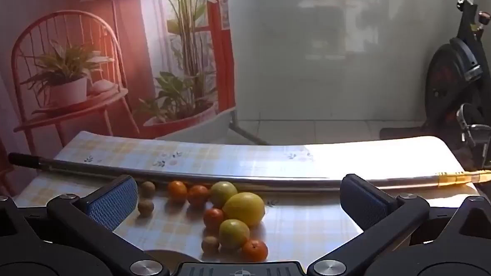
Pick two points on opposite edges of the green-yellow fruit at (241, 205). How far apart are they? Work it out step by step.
Physical span ≈ 6.0 cm
Edge pixels: (227, 200), (263, 214)
Apparent span = √((263 - 227)² + (214 - 200)²) = 39 px
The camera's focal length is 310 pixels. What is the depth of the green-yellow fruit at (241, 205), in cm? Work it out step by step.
Depth = focal length · physical span / apparent span = 310 · 6.0 / 39 = 47.7 cm
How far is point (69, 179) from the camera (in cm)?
60.1
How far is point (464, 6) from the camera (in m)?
0.96
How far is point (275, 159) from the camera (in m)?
0.64
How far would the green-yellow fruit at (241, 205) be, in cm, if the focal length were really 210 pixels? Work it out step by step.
Depth = focal length · physical span / apparent span = 210 · 6.0 / 39 = 32.3 cm
